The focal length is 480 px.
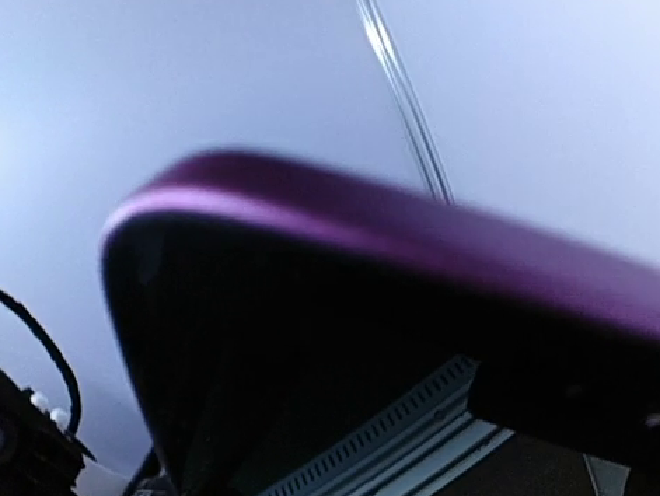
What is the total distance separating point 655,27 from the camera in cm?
42.2

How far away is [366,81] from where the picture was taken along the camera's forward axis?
2.637 ft

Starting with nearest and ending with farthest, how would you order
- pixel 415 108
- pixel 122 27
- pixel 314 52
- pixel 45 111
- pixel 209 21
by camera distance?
pixel 45 111 < pixel 122 27 < pixel 209 21 < pixel 314 52 < pixel 415 108

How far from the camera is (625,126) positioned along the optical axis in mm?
514

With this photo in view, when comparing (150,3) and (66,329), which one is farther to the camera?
(150,3)

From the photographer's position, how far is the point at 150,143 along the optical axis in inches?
24.92

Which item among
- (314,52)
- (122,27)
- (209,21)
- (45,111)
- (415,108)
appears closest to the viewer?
(45,111)

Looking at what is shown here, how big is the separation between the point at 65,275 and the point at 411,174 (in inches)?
23.72

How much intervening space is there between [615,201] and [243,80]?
0.572 meters

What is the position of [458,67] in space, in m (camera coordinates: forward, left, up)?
(0.714, -0.205, 0.294)

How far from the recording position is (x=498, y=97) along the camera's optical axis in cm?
67.6

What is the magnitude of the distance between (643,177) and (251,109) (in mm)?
568

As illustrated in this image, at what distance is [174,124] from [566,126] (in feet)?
1.825

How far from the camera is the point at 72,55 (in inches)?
22.83

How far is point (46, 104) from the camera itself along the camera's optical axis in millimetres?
568

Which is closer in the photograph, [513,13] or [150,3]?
[513,13]

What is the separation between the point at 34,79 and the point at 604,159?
31.41 inches

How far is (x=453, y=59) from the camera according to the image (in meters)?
0.718

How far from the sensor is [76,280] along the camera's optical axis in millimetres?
593

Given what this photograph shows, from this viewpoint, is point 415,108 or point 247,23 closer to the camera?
point 247,23

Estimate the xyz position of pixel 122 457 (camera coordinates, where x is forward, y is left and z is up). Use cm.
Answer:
(60.7, 30.9, -30.2)

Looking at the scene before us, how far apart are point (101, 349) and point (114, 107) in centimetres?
34.1

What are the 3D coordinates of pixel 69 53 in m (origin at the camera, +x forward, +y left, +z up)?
(0.577, 0.377, 0.280)
